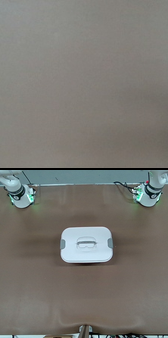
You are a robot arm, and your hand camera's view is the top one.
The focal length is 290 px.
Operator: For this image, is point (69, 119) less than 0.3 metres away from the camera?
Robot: Nope.
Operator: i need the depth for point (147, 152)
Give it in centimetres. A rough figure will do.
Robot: Close to 65 centimetres.
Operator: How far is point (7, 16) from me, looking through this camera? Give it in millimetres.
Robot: About 609 millimetres.
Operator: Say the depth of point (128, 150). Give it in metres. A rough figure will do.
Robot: That's 0.65 metres.
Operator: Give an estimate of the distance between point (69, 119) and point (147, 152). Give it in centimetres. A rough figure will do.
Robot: Best guess: 19 centimetres.
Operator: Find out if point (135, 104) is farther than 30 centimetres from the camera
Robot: Yep.
